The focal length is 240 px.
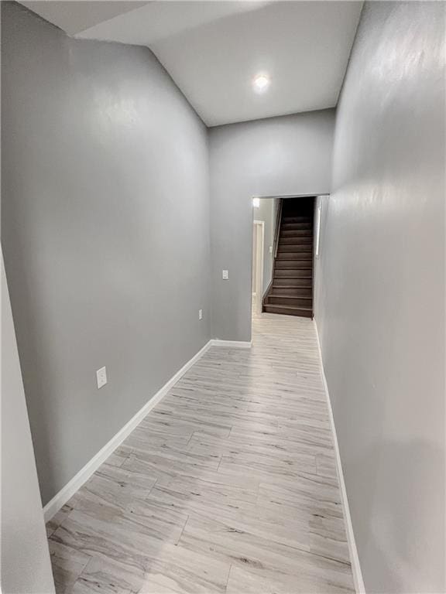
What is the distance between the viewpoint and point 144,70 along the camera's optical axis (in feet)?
6.02

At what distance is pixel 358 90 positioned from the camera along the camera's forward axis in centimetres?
143

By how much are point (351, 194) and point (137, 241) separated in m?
1.52

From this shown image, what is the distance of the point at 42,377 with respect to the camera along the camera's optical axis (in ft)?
3.94

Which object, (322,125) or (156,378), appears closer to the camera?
(156,378)

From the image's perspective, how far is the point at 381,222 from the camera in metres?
0.94

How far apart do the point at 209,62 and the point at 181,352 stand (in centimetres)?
261

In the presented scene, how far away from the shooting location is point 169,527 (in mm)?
1194

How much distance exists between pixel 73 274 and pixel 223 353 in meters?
2.28

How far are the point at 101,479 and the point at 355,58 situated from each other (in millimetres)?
3160

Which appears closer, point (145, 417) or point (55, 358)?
point (55, 358)

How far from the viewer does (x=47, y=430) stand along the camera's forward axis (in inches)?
48.4

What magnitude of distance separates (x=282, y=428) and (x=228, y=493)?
661 mm

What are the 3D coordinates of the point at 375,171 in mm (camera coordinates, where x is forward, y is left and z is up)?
(1036, -647, 535)

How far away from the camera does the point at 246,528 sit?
46.5 inches

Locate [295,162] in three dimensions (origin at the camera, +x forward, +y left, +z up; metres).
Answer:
(2.88, -0.85, 1.59)

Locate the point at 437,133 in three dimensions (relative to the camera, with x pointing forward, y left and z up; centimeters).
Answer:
(54, -48, 36)

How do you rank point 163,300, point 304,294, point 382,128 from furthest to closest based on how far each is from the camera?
point 304,294 > point 163,300 > point 382,128

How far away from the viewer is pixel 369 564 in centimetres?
86

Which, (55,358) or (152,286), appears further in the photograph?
(152,286)

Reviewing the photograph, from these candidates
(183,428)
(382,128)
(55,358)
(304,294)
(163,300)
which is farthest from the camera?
(304,294)

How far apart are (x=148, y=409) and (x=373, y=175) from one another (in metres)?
2.18

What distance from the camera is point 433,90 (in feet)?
1.86
